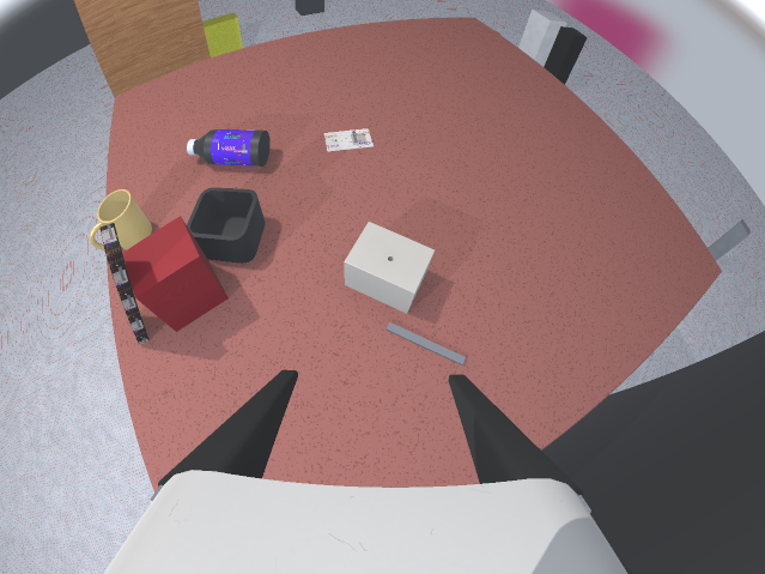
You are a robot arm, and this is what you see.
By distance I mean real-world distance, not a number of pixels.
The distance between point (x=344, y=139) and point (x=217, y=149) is 0.232 metres.
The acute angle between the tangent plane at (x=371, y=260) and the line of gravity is 90°.
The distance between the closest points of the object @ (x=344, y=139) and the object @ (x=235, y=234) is 0.177 metres.
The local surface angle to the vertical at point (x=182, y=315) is 0°.
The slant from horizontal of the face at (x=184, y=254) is 0°.
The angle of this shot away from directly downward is 26°.
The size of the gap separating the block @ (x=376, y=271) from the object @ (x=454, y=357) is 0.023 metres.
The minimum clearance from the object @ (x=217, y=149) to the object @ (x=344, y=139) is 0.102 metres.
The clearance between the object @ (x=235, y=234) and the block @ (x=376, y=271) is 0.142 metres.
